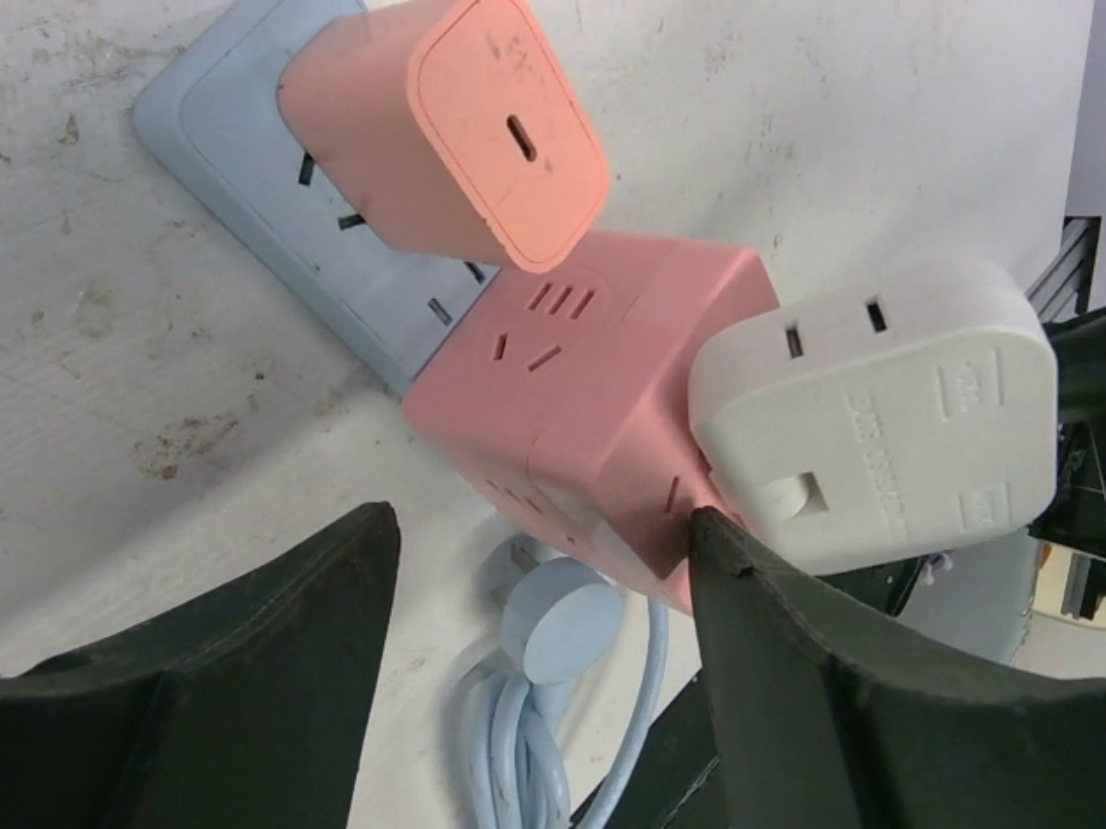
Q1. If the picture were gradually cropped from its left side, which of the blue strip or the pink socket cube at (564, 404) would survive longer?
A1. the pink socket cube

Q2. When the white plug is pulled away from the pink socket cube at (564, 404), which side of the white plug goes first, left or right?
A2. right

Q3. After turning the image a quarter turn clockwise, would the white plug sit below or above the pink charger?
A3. below

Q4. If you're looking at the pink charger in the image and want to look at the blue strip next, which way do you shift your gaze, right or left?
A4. left

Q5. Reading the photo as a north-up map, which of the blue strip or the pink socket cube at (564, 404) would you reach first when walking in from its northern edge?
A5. the blue strip

